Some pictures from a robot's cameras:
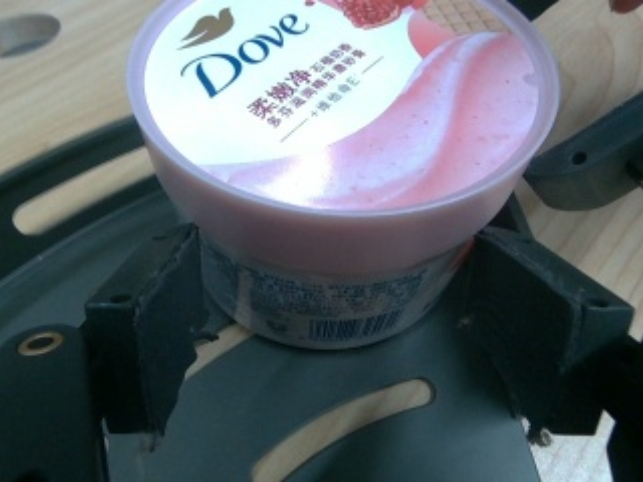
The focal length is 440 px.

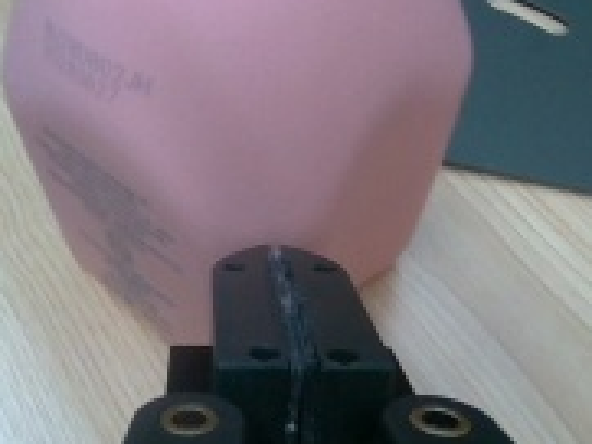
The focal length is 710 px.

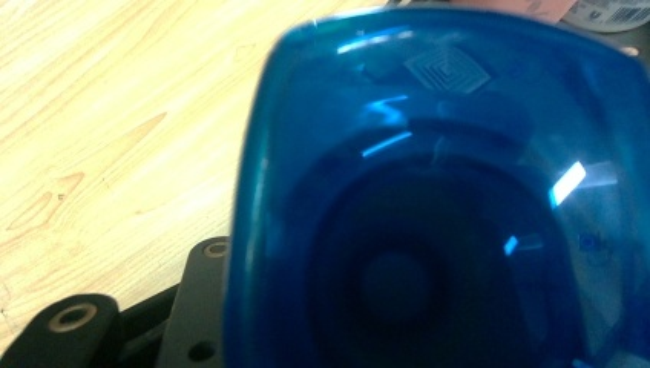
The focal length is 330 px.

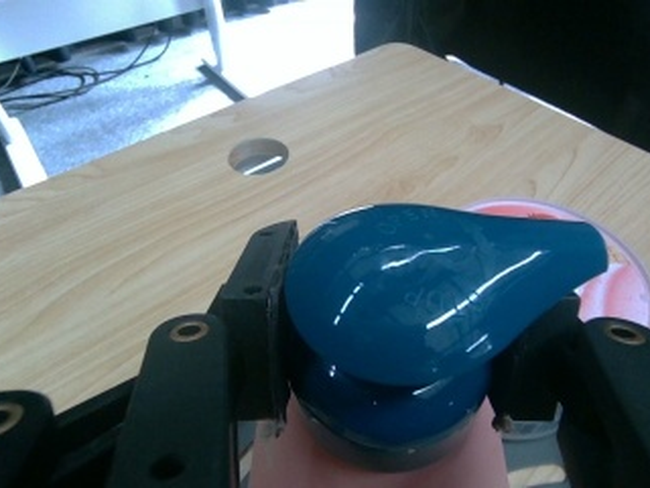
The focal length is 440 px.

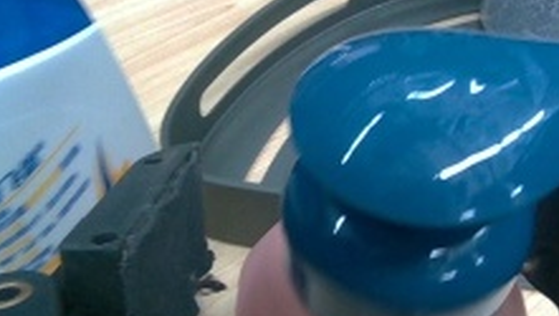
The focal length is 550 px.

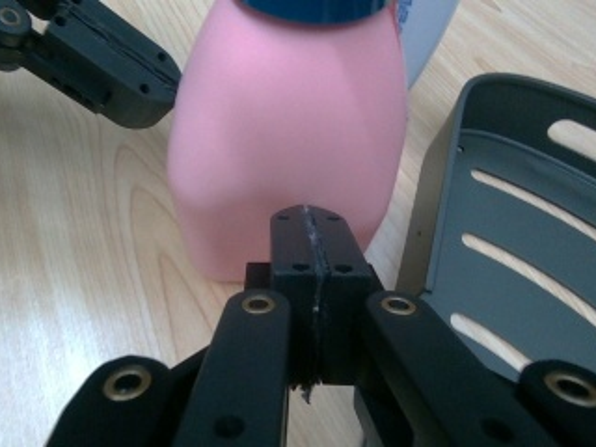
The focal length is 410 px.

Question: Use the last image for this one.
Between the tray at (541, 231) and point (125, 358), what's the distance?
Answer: 8 inches

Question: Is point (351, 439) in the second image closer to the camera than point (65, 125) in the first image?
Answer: Yep

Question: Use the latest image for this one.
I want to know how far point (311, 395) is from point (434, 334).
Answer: 4 inches

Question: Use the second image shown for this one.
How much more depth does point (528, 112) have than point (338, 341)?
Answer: 5 inches

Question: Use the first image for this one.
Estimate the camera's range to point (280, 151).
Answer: 3 inches

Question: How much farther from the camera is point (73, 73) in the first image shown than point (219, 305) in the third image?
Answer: 6 inches

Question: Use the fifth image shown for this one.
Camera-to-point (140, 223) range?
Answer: 3 inches

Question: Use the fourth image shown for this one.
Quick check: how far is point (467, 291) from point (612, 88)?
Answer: 52 inches

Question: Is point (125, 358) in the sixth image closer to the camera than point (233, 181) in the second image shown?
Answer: Yep

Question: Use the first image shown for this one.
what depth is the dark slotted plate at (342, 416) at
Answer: 5 inches

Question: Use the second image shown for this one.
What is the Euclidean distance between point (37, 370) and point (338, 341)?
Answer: 4 inches

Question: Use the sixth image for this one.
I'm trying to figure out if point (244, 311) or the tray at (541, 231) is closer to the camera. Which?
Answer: Point (244, 311)

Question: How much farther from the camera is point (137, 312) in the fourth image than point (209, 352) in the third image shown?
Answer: 8 inches

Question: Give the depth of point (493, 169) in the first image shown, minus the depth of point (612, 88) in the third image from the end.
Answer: -40 inches

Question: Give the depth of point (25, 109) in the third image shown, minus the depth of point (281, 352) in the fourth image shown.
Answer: 7 inches

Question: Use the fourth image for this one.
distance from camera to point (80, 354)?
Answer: 10 inches

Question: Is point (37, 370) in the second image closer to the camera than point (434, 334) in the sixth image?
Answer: Nope

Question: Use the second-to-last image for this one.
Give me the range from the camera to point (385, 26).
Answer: 12 inches

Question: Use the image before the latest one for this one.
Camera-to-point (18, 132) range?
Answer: 4 inches

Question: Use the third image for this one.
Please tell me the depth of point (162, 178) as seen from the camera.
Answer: 9 inches

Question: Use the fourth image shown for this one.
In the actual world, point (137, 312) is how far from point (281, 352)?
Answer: 8 inches

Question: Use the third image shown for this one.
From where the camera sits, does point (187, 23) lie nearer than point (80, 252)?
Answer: Nope

